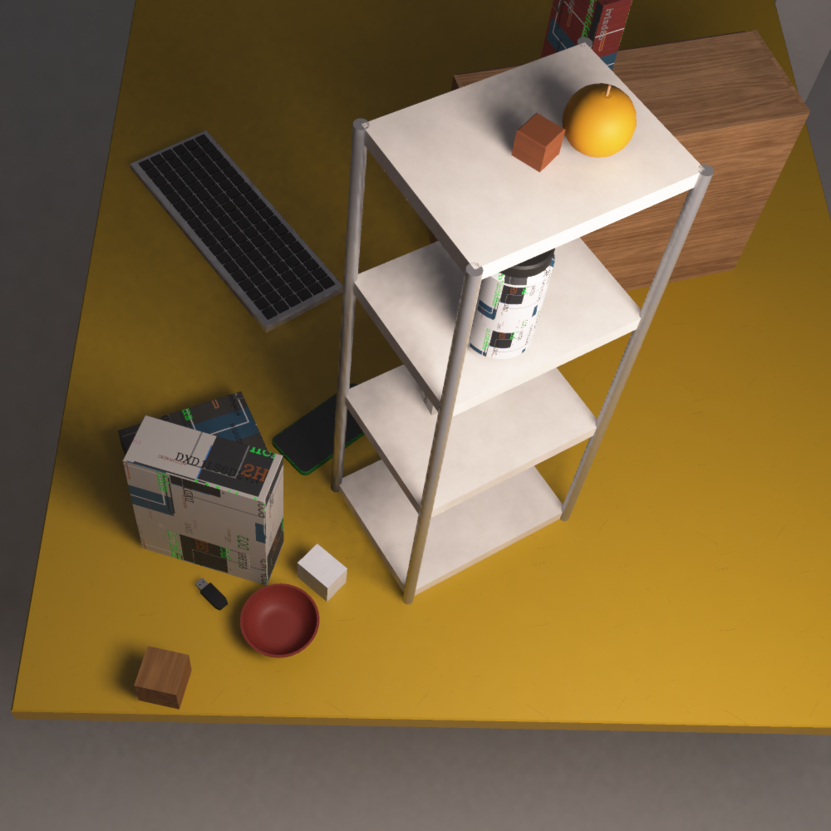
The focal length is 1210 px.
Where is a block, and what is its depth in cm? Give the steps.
Position in the image: (322, 572)
Opposite edges: (303, 557), (340, 587)
Size in pixels = sqrt((340 - 303)**2 + (587 - 557)**2) = 48 px
Actual size ~ 5.6 cm
Depth = focal length * actual size / size in pixels = 1210 * 5.6 / 48 = 141.2 cm
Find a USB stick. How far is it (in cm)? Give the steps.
Position in the image: (211, 594)
Opposite edges: (198, 581), (223, 606)
Size in pixels = sqrt((223 - 198)**2 + (606 - 581)**2) = 35 px
Actual size ~ 4.4 cm
Depth = focal length * actual size / size in pixels = 1210 * 4.4 / 35 = 152.1 cm
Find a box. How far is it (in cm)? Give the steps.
Position in the image: (206, 499)
Opposite edges: (126, 476), (282, 523)
Size in pixels = sqrt((282 - 126)**2 + (523 - 476)**2) = 163 px
Actual size ~ 18.8 cm
Depth = focal length * actual size / size in pixels = 1210 * 18.8 / 163 = 139.6 cm
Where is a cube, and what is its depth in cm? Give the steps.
Position in the image: (538, 142)
Opposite edges: (525, 163), (550, 121)
Size in pixels = sqrt((550 - 525)**2 + (163 - 121)**2) = 49 px
Actual size ~ 3.9 cm
Depth = focal length * actual size / size in pixels = 1210 * 3.9 / 49 = 96.3 cm
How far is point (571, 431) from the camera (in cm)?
133.7
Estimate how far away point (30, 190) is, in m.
2.843
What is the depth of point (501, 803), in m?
2.171
